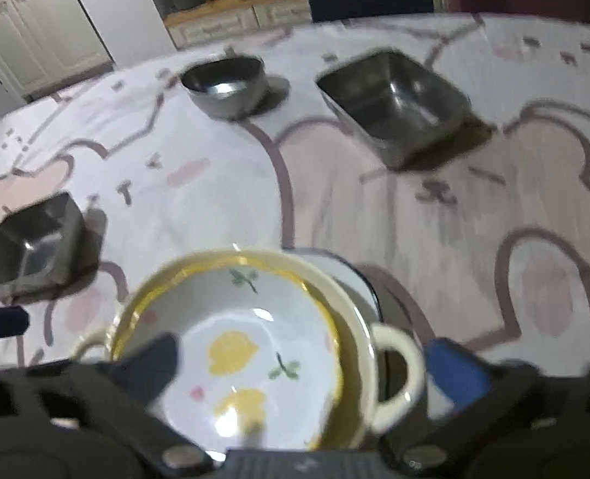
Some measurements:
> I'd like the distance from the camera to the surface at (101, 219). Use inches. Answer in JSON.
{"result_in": 16.5}
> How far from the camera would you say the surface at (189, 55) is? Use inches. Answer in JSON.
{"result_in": 22.7}
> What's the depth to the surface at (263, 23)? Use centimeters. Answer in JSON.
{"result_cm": 195.6}
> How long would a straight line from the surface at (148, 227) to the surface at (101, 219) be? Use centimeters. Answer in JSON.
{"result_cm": 7.3}
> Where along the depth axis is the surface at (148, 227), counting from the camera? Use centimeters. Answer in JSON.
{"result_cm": 39.3}
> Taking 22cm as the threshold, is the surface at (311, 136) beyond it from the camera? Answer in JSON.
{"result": true}
